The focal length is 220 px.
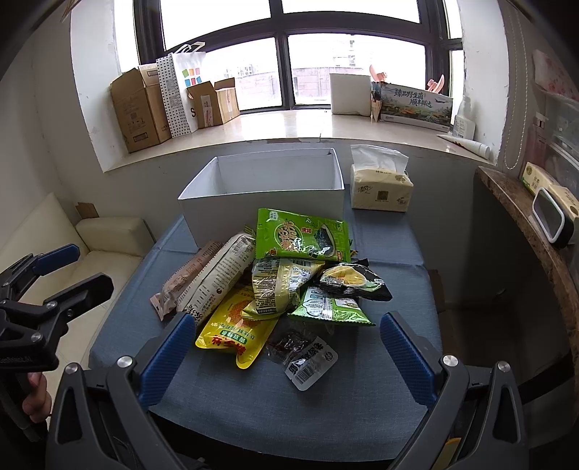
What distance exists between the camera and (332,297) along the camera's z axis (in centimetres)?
24.5

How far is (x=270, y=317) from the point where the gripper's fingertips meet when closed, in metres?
0.157

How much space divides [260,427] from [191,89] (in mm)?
1067

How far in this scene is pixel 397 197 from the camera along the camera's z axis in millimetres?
434

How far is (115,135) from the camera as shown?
2.289ft

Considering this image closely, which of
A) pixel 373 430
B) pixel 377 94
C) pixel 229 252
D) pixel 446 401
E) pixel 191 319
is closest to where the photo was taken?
pixel 446 401

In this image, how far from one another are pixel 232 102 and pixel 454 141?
932 millimetres

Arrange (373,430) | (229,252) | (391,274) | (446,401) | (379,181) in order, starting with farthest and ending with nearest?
1. (379,181)
2. (391,274)
3. (229,252)
4. (373,430)
5. (446,401)

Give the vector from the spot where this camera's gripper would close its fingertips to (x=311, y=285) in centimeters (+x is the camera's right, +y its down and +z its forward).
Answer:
(3.3, 0.9, 15.4)

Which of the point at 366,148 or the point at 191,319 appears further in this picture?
the point at 366,148

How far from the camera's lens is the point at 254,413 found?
21.3cm

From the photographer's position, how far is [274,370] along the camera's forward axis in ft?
0.832

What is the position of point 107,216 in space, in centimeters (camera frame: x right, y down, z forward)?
(-92.9, -17.9, 87.9)

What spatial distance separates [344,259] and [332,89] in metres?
0.737

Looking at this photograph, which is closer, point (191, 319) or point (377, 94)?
point (191, 319)

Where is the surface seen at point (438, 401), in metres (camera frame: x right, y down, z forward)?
(0.047, 0.046, 0.044)

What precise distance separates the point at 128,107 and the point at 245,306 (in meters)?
0.996

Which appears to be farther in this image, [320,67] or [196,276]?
[320,67]

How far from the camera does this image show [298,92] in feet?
2.880

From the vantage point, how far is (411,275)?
332 mm

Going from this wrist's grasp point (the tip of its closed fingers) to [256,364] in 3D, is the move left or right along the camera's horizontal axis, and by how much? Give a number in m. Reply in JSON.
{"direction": "left", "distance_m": 0.039}

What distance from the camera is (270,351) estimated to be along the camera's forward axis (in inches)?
10.58

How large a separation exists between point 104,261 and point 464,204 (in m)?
1.523

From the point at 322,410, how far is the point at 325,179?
46.9 centimetres

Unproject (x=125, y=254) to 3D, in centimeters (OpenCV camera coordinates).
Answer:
(-77.8, 2.1, 87.6)

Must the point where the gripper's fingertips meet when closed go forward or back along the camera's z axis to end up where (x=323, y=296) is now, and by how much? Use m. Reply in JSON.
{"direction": "forward", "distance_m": 0.115}

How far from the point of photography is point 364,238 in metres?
0.408
